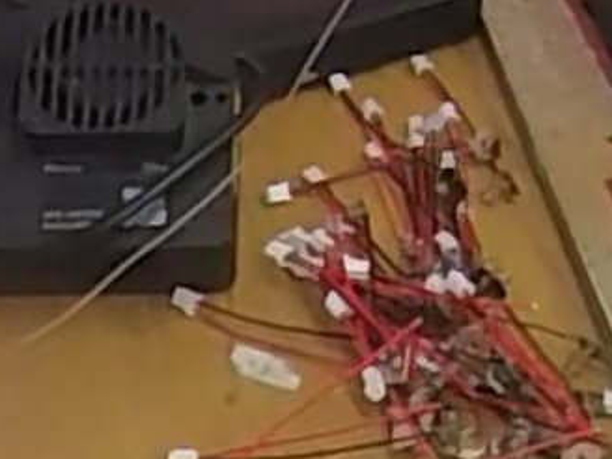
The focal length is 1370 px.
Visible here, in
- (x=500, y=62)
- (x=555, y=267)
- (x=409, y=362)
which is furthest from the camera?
(x=500, y=62)

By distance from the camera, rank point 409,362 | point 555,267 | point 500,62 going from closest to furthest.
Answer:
point 409,362
point 555,267
point 500,62

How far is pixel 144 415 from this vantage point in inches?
14.19

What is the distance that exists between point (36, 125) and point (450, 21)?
170mm

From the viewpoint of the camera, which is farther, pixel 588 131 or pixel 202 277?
pixel 588 131

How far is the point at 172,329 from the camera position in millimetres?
382

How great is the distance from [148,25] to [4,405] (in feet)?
0.341

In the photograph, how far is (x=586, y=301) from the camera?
37.6cm

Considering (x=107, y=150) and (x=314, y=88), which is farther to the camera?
(x=314, y=88)

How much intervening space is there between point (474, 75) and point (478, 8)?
0.029m

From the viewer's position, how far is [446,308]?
14.47 inches

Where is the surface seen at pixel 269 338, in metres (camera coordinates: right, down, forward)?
(-0.009, 0.029, 0.375)

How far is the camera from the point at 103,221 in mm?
360

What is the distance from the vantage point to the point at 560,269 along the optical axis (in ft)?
1.287

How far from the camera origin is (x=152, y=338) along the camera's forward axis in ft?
1.252

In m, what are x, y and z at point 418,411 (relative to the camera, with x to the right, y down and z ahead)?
(0.028, 0.046, 0.348)

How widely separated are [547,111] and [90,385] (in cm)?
16.5

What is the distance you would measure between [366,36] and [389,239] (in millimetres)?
87

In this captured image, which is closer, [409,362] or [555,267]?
[409,362]

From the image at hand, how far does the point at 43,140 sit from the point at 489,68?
16.4 cm

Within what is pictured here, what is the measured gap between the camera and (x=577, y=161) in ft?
1.374

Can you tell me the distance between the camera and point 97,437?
0.355 meters

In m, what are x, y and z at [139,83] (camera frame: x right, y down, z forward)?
(-0.043, -0.039, 0.370)
